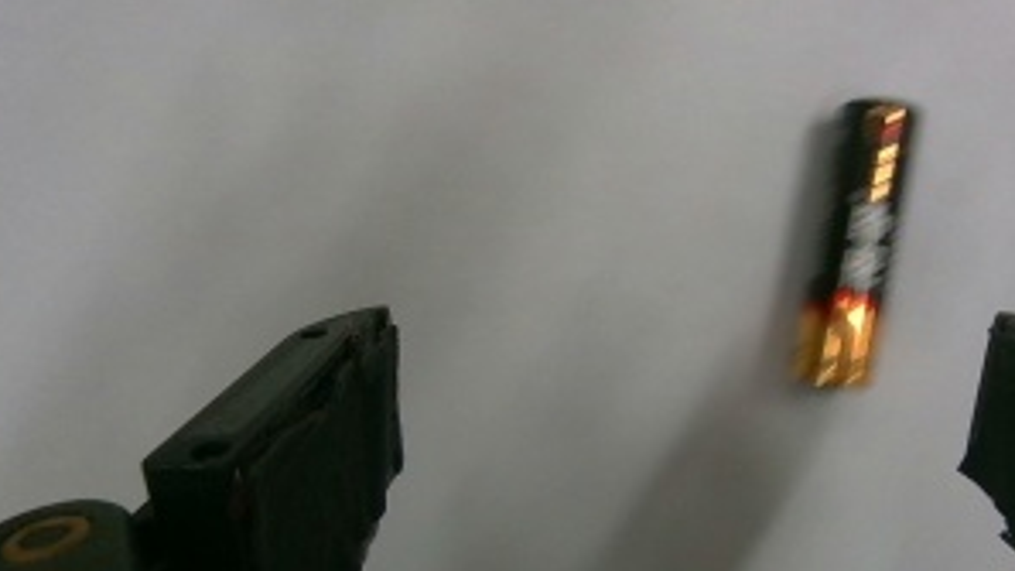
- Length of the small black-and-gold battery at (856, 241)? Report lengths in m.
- 0.05 metres
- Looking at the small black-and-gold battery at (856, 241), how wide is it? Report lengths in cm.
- 1 centimetre
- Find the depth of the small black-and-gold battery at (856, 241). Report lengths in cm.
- 13 centimetres
